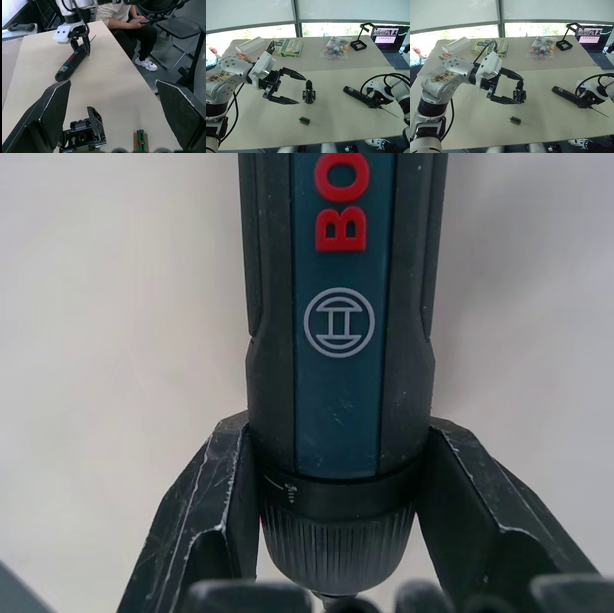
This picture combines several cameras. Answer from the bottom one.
i need the depth for pixel (512,288)
That's 0.083 m.
Depth-wise, pixel (485,325) or the electric screwdriver at (342,295): which comes first?
The electric screwdriver at (342,295) is closer to the camera.
Estimate the true distance between the electric screwdriver at (342,295) and pixel (266,301).
Straight line: 0.014 m.
Quick one: depth of pixel (463,528)?
Around 0.068 m.
how far away is pixel (541,175) from the camera in this shot
0.076 m, roughly.
How far is pixel (266,301) from where the picture was taken?
The depth is 0.067 m.
i need the depth for pixel (449,477)
Its depth is about 0.073 m.
is pixel (418,455) further away than 0.15 m from cam
no
